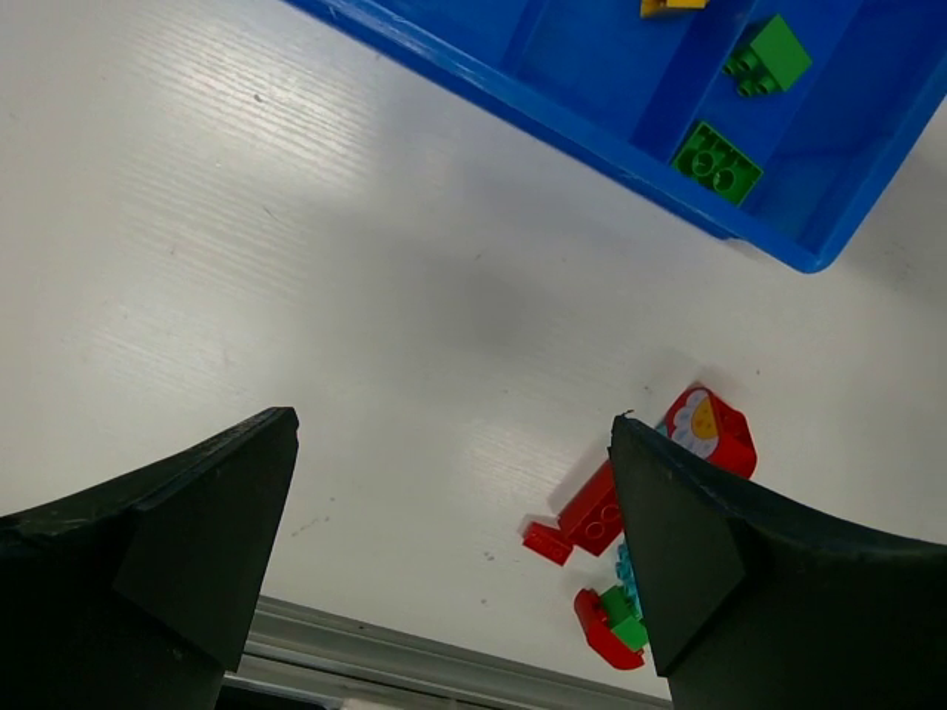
Is the green square brick located at (626,627) inside a full-height crop that spans from the image's right edge to the gripper? Answer: yes
In the camera image, if the gripper moves a little to the right, is it moving away from or toward the green square brick located at (626,627)? Answer: toward
